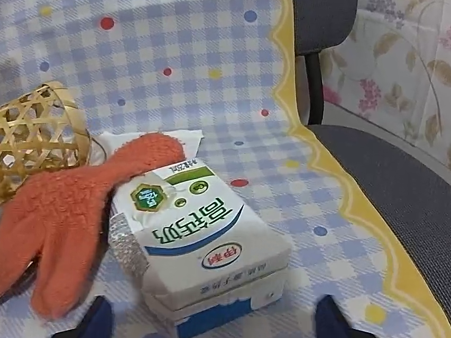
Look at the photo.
Q: The orange glove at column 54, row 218 is fixed in place; which horizontal direction should the milk carton at column 203, row 259 be shifted to reach it?
A: Left.
Q: width of the milk carton at column 203, row 259 more than 1 inch? Reply YES or NO.
A: YES.
